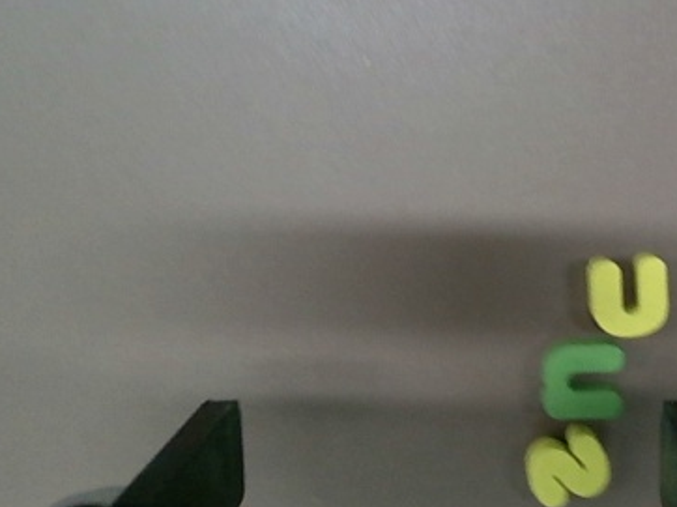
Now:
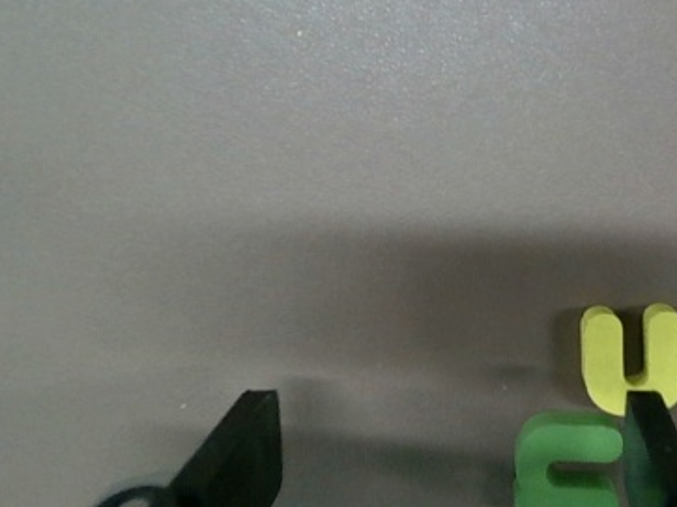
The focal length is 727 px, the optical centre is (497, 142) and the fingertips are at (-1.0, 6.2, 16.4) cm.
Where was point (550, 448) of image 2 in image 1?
[569, 363]
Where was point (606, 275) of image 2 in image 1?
[605, 234]
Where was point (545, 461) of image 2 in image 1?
[565, 373]
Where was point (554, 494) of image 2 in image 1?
[573, 397]
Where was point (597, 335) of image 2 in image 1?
[601, 279]
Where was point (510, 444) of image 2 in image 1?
[538, 362]
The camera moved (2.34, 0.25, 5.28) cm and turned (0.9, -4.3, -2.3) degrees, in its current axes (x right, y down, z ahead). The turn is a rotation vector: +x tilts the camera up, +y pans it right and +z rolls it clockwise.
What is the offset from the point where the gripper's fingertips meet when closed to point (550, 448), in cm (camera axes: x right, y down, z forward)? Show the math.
In image 1: (569, 363)
Lens distortion: small
With the camera's turn undone = (569, 363) rotated by (-0.9, 4.3, 2.3) degrees = (616, 382)
Disparity in x = 616 − 550 = 66 px
Pixels from centre = 616 − 497 = 119 px
Depth = (focal length × move right − pixels from centre × move ahead) / disparity = (727 × 2.34 − 119 × 5.28) / 66 = (1701.18 − 628.32) / 66 = 1072.86 / 66 = 16.3 cm
Right of the camera = (x − centre x) × depth / focal length = (550 − 497) × 16.3 / 727 = 1.2 cm
Down from the camera = (y − centre y) × depth / focal length = (448 − 142) × 16.3 / 727 = 6.9 cm
From the fingertips = (right, down, depth) − fingertips = (1.2, 6.9, 16.3) − (-1.0, 6.2, 16.4) = (2.2, 0.7, -0.1) cm
Between the fingers? maybe
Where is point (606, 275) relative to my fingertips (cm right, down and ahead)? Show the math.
In image 1: (605, 234)
Lens distortion: small
With the camera's turn undone = (605, 234) rotated by (-0.9, 4.3, 2.3) degrees = (658, 252)
Disparity in x = 658 − 606 = 52 px
Pixels from centre = 658 − 497 = 161 px
Depth = (focal length × move right − pixels from centre × move ahead) / disparity = (727 × 2.34 − 161 × 5.28) / 52 = (1701.18 − 850.08) / 52 = 851.1 / 52 = 16.4 cm
Right of the camera = (x − centre x) × depth / focal length = (606 − 497) × 16.4 / 727 = 2.5 cm
Down from the camera = (y − centre y) × depth / focal length = (275 − 142) × 16.4 / 727 = 3.0 cm
From the fingertips = (right, down, depth) − fingertips = (2.5, 3.0, 16.4) − (-1.0, 6.2, 16.4) = (3.5, -3.2, 0.0) cm
Between the fingers? no
